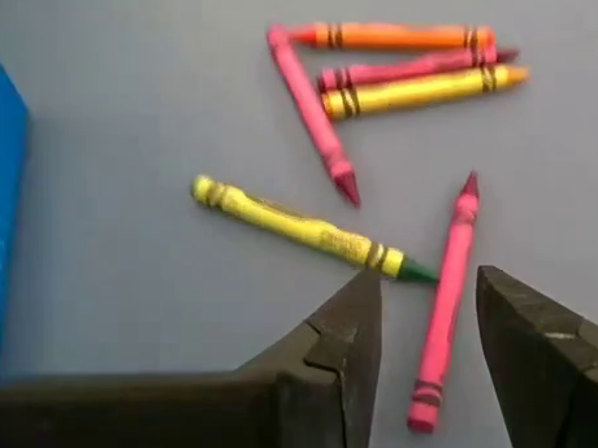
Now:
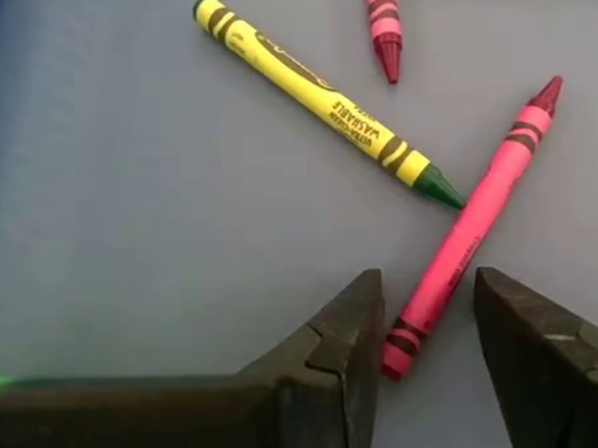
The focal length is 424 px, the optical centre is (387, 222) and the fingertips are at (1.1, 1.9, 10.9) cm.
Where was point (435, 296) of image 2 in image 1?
[440, 352]
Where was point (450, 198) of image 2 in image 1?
[426, 276]
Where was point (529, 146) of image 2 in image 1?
[471, 223]
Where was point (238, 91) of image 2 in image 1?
[239, 241]
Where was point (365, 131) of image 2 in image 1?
[350, 245]
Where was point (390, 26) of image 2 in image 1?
[345, 167]
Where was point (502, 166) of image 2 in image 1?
[457, 241]
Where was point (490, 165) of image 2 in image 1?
[448, 243]
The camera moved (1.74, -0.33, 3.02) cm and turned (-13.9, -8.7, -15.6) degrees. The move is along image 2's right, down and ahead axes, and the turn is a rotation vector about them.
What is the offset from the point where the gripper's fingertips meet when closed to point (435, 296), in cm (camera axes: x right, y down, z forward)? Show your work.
In image 1: (440, 352)
Lens distortion: small
Corrected for the turn = (440, 352) rotated by (13.9, 8.7, 15.6) degrees = (480, 266)
Disparity in x = 480 - 435 = 45 px
Pixels from centre = 480 - 387 = 93 px
Depth = (focal length * move right - pixels from centre * move ahead) / disparity = (424 * 1.74 - 93 * 3.02) / 45 = (737.76 - 280.86) / 45 = 456.9 / 45 = 10.2 cm
Right of the camera = (x - centre x) * depth / focal length = (435 - 387) * 10.2 / 424 = 1.2 cm
Down from the camera = (y - centre y) * depth / focal length = (296 - 222) * 10.2 / 424 = 1.8 cm
Offset = (right, down, depth) - fingertips = (1.2, 1.8, 10.2) - (1.1, 1.9, 10.9) = (0.1, -0.1, -0.7) cm
Between the fingers? yes
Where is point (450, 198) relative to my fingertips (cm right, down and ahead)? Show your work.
In image 1: (426, 276)
Lens distortion: small
Corrected for the turn = (426, 276) rotated by (13.9, 8.7, 15.6) degrees = (489, 191)
Disparity in x = 489 - 450 = 39 px
Pixels from centre = 489 - 387 = 102 px
Depth = (focal length * move right - pixels from centre * move ahead) / disparity = (424 * 1.74 - 102 * 3.02) / 39 = (737.76 - 308.04) / 39 = 429.72 / 39 = 11.0 cm
Right of the camera = (x - centre x) * depth / focal length = (450 - 387) * 11.0 / 424 = 1.6 cm
Down from the camera = (y - centre y) * depth / focal length = (198 - 222) * 11.0 / 424 = -0.6 cm
Offset = (right, down, depth) - fingertips = (1.6, -0.6, 11.0) - (1.1, 1.9, 10.9) = (0.5, -2.5, 0.1) cm
Between the fingers? no
